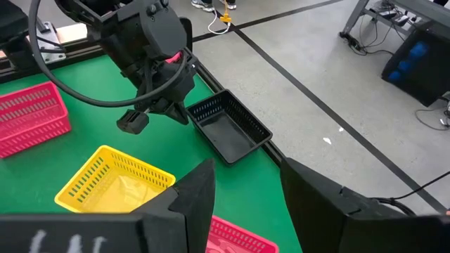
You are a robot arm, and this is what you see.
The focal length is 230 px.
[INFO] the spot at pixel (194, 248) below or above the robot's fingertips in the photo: below
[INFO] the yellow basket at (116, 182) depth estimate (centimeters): 41.3
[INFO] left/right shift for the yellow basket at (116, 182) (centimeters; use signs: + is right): -21.0
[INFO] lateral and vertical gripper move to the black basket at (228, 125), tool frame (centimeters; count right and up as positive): (-0.3, -11.9)
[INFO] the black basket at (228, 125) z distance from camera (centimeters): 50.9
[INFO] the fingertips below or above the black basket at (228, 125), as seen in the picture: below
